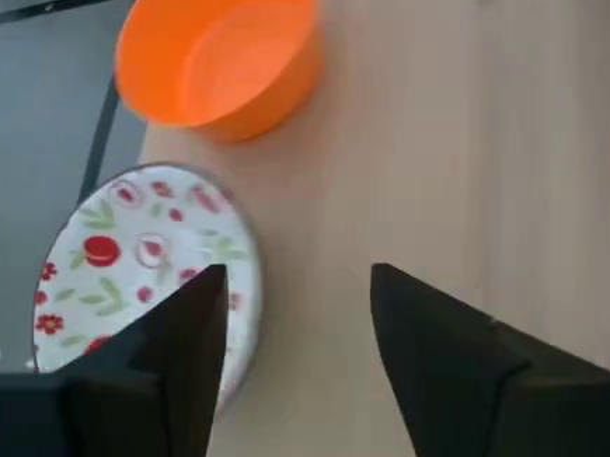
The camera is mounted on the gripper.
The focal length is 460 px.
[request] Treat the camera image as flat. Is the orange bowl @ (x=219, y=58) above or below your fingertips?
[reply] above
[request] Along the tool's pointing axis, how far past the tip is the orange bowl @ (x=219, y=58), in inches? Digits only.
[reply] 7.3
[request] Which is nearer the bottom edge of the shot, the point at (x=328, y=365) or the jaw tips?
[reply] the point at (x=328, y=365)
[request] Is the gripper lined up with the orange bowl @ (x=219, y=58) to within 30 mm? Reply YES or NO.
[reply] NO
